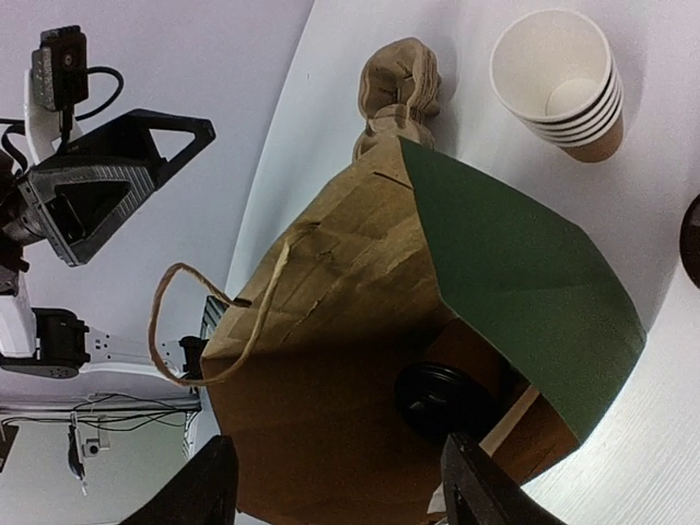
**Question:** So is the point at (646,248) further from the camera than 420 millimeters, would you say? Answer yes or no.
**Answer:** no

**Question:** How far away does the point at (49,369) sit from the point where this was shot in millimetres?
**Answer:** The point at (49,369) appears at a camera distance of 404 millimeters.

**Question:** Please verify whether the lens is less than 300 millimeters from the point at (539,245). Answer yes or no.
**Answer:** yes

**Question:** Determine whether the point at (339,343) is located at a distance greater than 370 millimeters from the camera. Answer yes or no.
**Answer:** no

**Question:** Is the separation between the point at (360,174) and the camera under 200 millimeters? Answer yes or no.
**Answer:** yes

